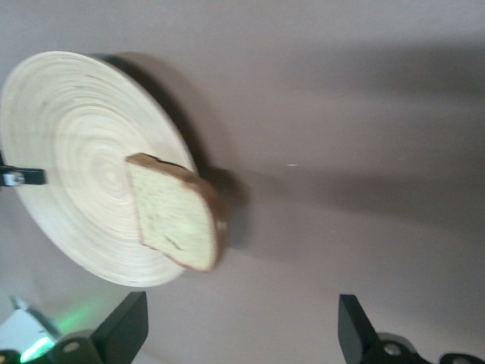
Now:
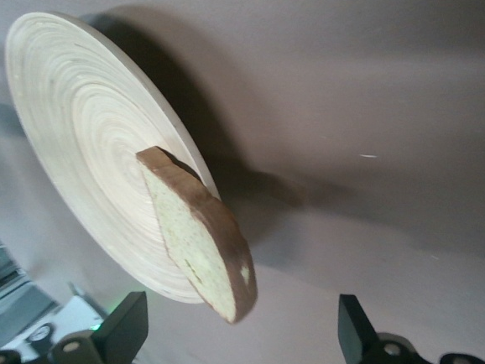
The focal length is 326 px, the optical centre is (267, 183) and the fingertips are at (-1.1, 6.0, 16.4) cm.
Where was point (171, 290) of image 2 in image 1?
[138, 279]
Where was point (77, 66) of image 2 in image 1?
[78, 91]
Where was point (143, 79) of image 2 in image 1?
[150, 98]
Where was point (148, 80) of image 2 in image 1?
[154, 100]
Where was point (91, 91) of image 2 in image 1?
[84, 110]
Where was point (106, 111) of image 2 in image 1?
[94, 127]
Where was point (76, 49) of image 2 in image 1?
[86, 78]
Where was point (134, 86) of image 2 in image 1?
[135, 106]
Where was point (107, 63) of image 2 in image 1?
[114, 89]
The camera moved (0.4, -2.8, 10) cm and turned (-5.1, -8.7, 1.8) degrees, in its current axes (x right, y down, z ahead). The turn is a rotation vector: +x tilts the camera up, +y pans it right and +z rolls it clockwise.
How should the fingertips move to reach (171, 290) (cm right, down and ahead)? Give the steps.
Same point in image 1: (138, 279)
Lens distortion: small
Corrected for the turn = (138, 279) rotated by (5.1, 8.7, -1.8) degrees = (197, 248)
Shift in y = 248 − 290 = -42 px
Pixels from centre = 248 − 183 = 65 px
Depth = (focal length × move down − pixels from centre × move ahead) ÷ shift = (326 × (-2.8) − 65 × 10) ÷ (-42) = (-912.8 − 650) ÷ (-42) = -1562.8 ÷ (-42) = 37.2 cm
Right of the camera = (x − centre x) × depth ÷ focal length = (171 − 267) × 37.2 ÷ 326 = -11.0 cm
Down from the camera = (y − centre y) × depth ÷ focal length = (290 − 183) × 37.2 ÷ 326 = 12.2 cm
From the fingertips = (right, down, depth) − fingertips = (-11.0, 12.2, 37.2) − (-1.1, 6.0, 16.4) = (-9.9, 6.2, 20.8) cm
Between the fingers? no
